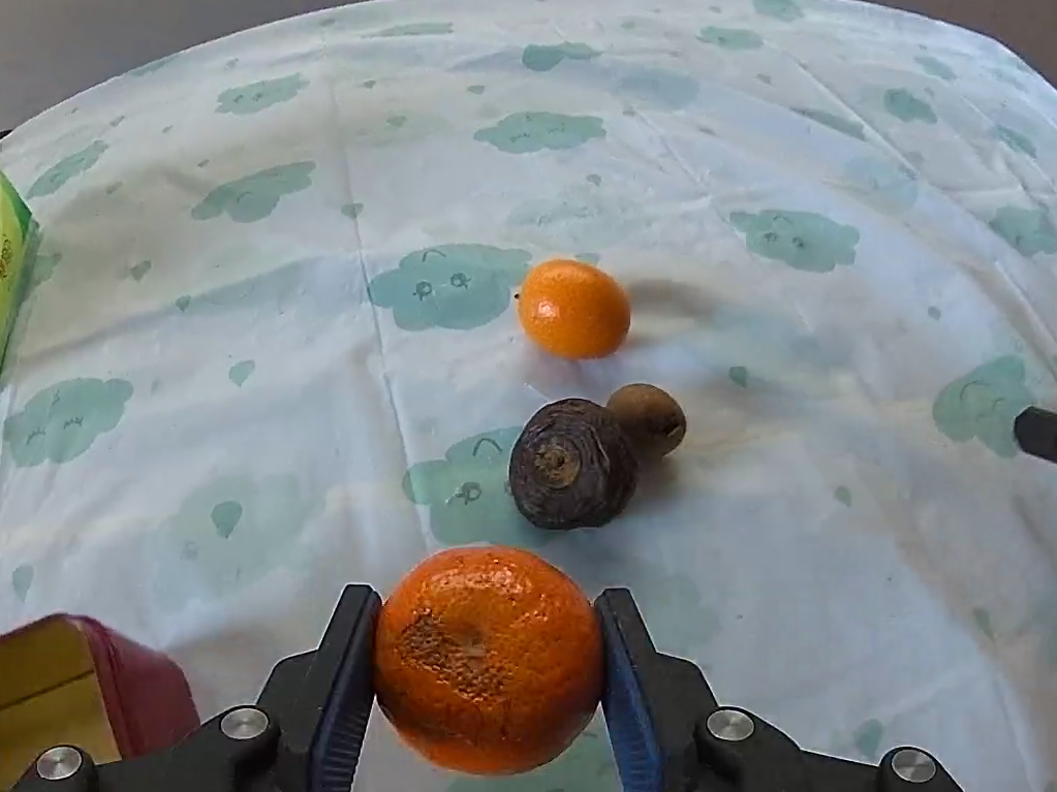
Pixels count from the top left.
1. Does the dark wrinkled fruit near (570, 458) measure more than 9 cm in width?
no
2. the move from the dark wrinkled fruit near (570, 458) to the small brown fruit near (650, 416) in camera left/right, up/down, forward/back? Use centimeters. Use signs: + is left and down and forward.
[-2.6, -1.3, 0.8]
